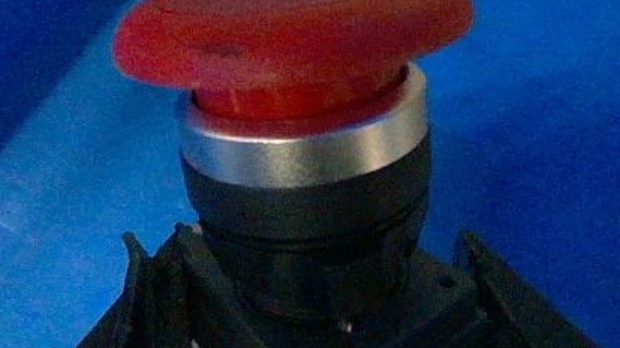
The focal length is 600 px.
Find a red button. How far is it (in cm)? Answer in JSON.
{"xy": [291, 39], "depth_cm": 6.5}
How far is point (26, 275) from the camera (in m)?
0.29
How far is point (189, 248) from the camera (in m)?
0.10
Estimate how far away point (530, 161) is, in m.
0.38
